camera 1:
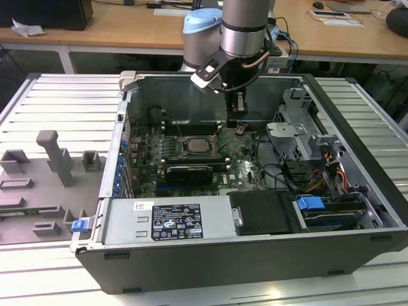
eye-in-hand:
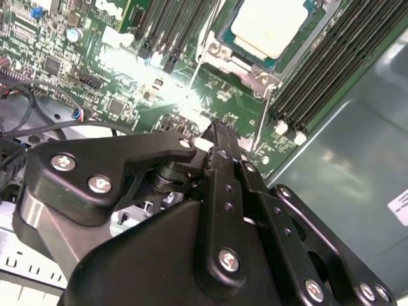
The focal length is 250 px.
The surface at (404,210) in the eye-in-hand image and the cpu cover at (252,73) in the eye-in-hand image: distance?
5.3 inches
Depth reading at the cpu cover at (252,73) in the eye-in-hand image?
7.8 inches
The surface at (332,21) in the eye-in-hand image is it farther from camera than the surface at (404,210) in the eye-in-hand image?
yes
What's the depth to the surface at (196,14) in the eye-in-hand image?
7.1 inches
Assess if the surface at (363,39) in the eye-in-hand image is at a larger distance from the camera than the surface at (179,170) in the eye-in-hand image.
yes
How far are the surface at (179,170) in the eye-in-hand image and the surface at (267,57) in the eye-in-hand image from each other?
5.1 inches
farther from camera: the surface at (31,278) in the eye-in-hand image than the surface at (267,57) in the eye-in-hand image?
yes
